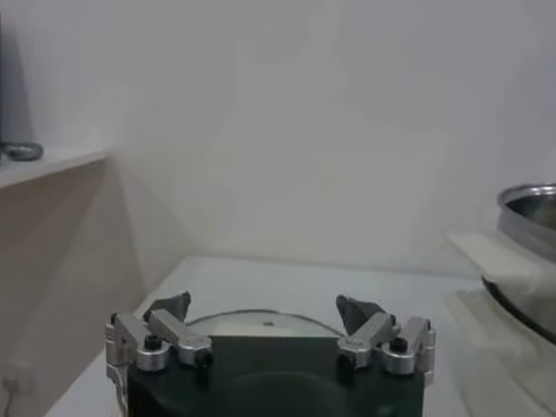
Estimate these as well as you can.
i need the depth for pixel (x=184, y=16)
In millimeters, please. 632 millimeters
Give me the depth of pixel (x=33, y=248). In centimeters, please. 78.5 centimeters
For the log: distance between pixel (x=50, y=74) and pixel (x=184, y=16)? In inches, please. 11.5 inches
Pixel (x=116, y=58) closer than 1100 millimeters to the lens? yep
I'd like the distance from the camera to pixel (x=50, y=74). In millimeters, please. 688 millimeters
